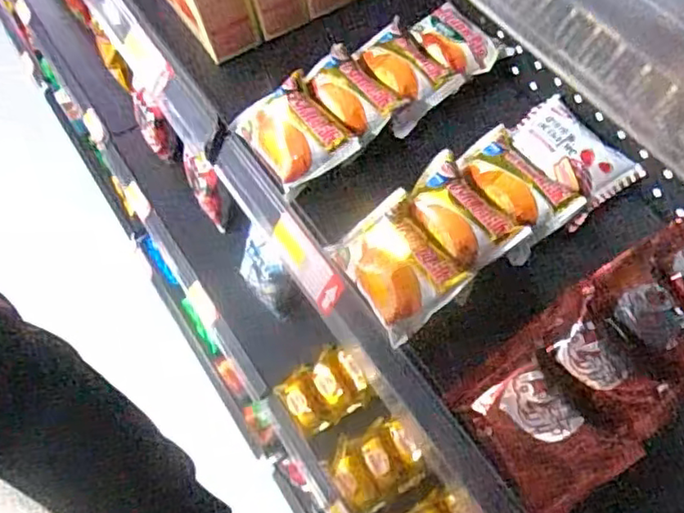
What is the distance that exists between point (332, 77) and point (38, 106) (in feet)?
5.718

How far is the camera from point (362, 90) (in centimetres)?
52.2

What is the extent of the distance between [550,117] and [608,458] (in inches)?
10.84

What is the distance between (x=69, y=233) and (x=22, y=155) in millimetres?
303

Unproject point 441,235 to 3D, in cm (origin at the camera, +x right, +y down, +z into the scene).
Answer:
(7.5, -1.6, 46.1)

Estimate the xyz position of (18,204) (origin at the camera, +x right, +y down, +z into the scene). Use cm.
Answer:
(-107.7, -17.5, 220.4)

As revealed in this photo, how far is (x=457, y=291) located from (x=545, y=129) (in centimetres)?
16.5

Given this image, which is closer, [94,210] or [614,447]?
[614,447]

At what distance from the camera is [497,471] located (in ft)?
1.354

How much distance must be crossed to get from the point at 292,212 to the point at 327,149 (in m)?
0.059

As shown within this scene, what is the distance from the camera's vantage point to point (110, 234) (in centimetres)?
227.6

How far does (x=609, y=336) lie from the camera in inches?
15.63

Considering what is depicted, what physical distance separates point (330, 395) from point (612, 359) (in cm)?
63.9

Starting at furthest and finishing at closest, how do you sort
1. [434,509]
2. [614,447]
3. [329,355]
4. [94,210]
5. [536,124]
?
[94,210] → [329,355] → [434,509] → [536,124] → [614,447]

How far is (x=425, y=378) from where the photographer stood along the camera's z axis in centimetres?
43.4

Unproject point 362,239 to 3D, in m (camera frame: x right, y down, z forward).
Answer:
(0.017, -0.013, 0.467)

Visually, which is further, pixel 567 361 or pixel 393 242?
pixel 393 242

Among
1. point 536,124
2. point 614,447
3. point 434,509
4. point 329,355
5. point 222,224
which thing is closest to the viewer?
point 614,447

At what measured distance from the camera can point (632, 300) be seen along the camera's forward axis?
41.7 centimetres

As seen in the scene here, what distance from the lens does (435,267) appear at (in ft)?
1.437

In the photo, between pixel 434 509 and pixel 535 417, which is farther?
pixel 434 509

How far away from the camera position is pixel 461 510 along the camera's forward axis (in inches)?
34.41

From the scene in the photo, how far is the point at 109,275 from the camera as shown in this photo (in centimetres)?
230.4
